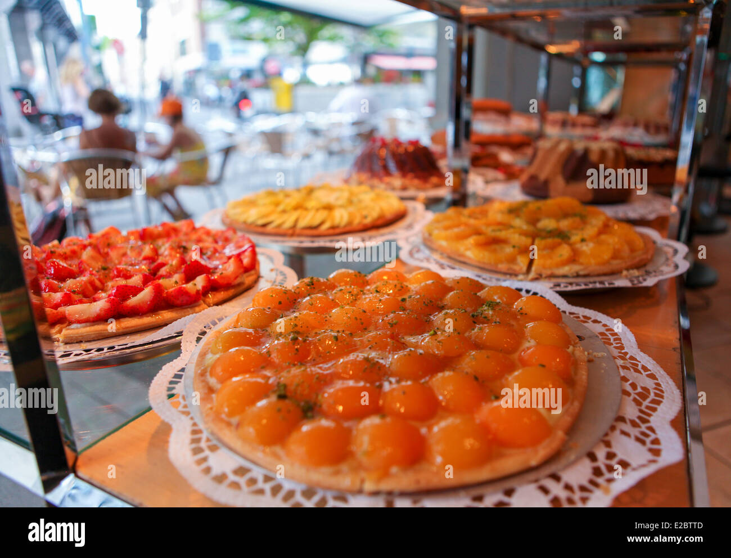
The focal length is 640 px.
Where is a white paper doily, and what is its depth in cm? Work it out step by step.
Position in the image: (569, 485)
Endpoints: (171, 453), (672, 427)
Size in the image = √((672 − 171)² + (453 − 427)²) = 502 px
Physical size ≈ 35.9 cm
Depth = focal length × physical size ÷ size in the image = 640 × 35.9 ÷ 502 = 45.8 cm
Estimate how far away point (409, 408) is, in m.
0.463
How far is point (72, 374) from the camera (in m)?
0.565
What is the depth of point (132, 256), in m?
0.794
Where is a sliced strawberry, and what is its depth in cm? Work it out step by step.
Position in the image: (92, 311)
Endpoints: (66, 316), (119, 305)
Size in the image = √((119 − 66)² + (316 − 305)²) = 54 px
Physical size ≈ 5.3 cm
Depth = focal length × physical size ÷ size in the image = 640 × 5.3 ÷ 54 = 62.8 cm
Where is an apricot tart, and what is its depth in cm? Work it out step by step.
Position in the image: (390, 380)
Endpoints: (194, 380), (586, 380)
Size in the image = 586 − 194 = 392 px
Physical size ≈ 30.3 cm
Depth = focal length × physical size ÷ size in the image = 640 × 30.3 ÷ 392 = 49.5 cm
